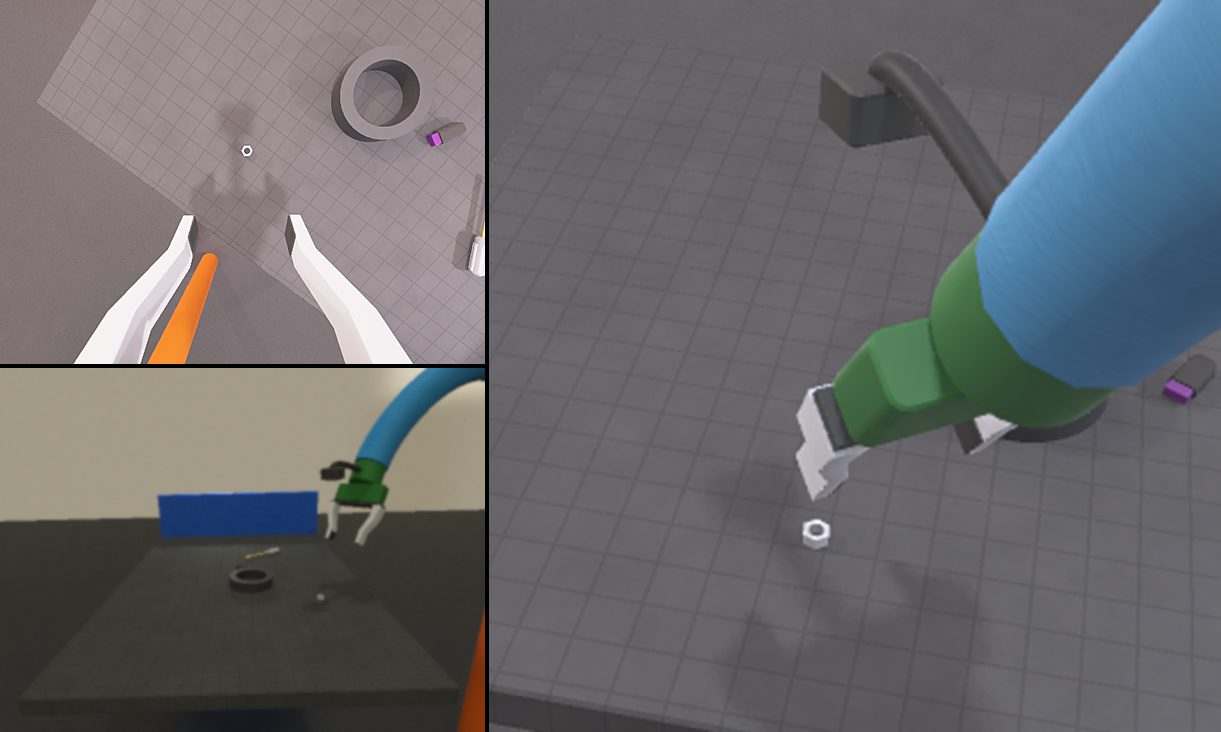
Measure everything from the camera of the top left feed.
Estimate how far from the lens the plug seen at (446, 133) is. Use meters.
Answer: 0.229
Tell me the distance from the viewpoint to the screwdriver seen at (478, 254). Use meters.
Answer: 0.240
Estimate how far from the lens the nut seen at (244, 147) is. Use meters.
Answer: 0.243
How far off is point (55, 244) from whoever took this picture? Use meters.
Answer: 1.029
